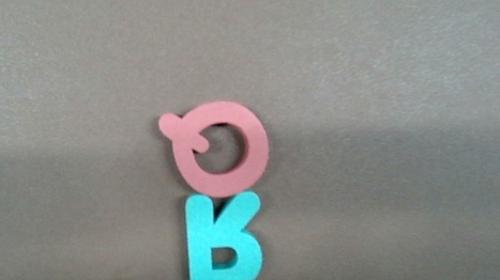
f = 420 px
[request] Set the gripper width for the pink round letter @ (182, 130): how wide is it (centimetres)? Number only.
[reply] 3.2
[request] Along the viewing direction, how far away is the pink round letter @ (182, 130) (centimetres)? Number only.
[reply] 13.9
